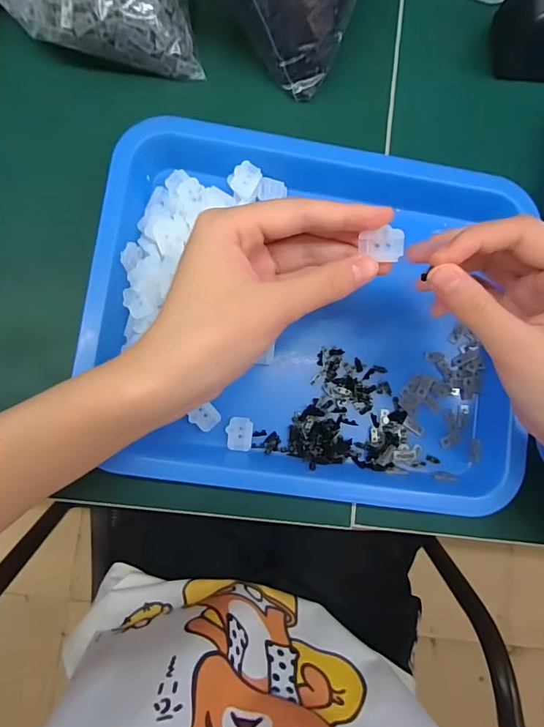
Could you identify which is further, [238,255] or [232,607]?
[232,607]

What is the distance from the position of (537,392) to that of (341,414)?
0.120 m

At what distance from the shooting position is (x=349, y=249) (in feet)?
0.739

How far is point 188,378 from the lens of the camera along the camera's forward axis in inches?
7.48

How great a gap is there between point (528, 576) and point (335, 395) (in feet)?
3.319

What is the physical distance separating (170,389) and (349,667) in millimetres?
337

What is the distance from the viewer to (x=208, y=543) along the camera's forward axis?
0.497 meters

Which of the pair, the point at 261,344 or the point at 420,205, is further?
the point at 420,205

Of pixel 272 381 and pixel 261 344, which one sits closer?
pixel 261 344

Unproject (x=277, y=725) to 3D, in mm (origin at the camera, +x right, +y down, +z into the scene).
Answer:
(4, 256, 304)

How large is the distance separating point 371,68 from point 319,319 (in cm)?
19.4

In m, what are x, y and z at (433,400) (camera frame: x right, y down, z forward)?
(0.110, 0.025, 0.299)

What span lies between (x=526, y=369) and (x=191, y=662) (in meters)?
0.289

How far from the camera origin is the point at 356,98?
329 mm

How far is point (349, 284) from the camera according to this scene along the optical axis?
0.696ft

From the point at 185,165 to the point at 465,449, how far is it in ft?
0.881

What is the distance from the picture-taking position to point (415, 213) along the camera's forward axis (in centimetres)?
32.3

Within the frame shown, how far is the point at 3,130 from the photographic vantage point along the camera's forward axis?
305mm

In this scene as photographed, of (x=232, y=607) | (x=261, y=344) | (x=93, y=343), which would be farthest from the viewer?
(x=232, y=607)

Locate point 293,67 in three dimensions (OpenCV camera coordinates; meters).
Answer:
(0.015, -0.202, 0.305)

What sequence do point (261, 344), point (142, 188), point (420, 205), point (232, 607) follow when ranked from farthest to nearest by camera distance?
1. point (232, 607)
2. point (420, 205)
3. point (142, 188)
4. point (261, 344)

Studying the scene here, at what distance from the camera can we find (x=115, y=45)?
0.288 meters

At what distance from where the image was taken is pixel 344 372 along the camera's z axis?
0.977 ft
